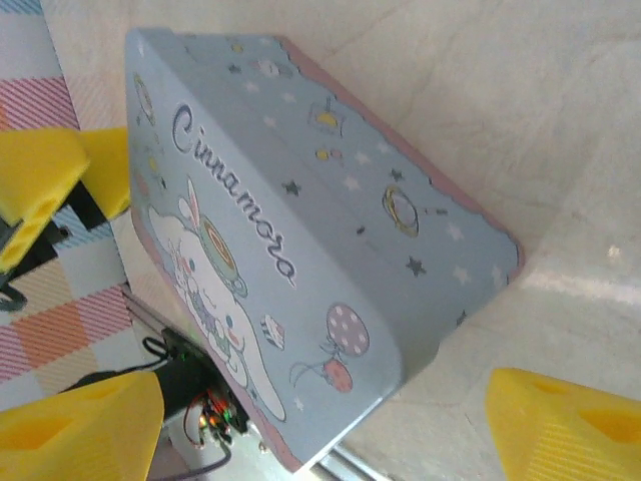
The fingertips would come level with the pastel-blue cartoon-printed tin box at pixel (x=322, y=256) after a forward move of 31 mm.
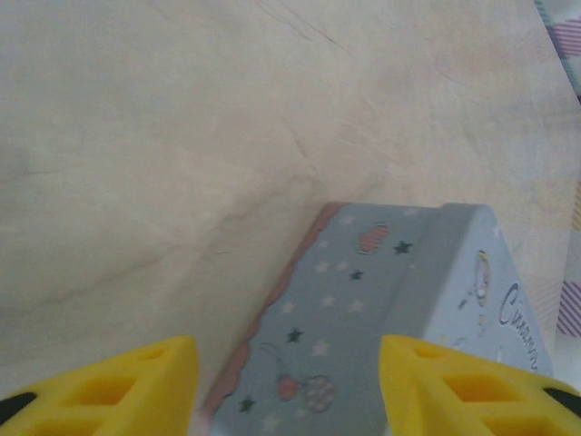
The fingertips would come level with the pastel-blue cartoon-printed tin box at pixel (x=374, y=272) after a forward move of 45 mm.
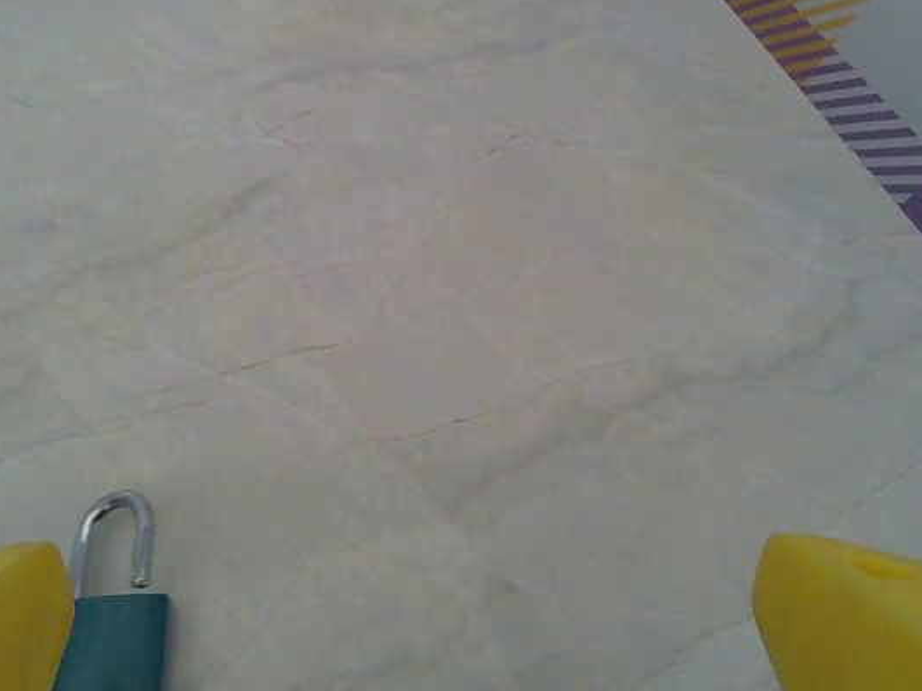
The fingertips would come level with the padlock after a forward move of 25 mm.
